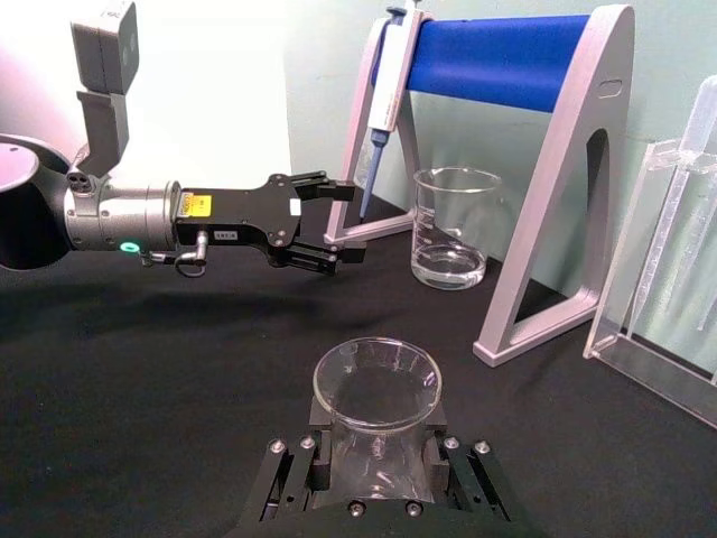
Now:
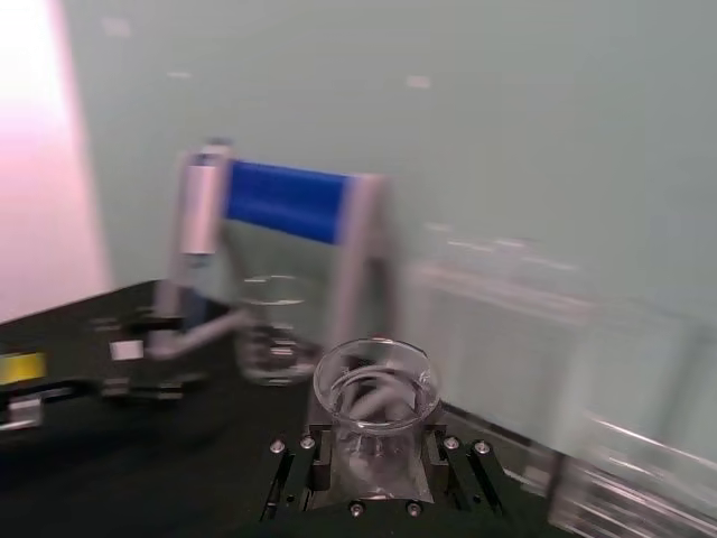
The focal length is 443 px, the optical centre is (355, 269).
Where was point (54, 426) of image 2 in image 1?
[229, 284]
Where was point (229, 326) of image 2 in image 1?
[397, 225]
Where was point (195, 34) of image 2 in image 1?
out of view
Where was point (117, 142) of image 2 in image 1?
[309, 34]
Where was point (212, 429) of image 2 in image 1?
[368, 315]
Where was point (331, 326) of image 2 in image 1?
[521, 213]
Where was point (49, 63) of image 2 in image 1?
out of view
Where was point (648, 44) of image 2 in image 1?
out of view
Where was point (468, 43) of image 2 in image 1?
out of view
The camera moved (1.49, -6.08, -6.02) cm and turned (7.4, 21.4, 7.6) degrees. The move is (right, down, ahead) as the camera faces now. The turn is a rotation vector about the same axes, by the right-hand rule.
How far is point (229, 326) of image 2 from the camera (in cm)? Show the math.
In image 1: (397, 225)
Lens distortion: small
Corrected for the turn = (397, 225) rotated by (-7.4, -21.4, -7.6) degrees = (226, 288)
Disparity in y = 288 - 326 = -38 px
Pixels from centre = 288 - 269 = 19 px
Depth = (focal length * move down - pixels from centre * move ahead) / disparity = (443 * (-6.08) - 19 * (-6.02)) / (-38) = (-2693.44 - (-114.38)) / (-38) = -2579.06 / (-38) = 67.9 cm
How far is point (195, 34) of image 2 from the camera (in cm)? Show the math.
In image 1: out of view, so can't triangulate
Depth: about 61.9 cm
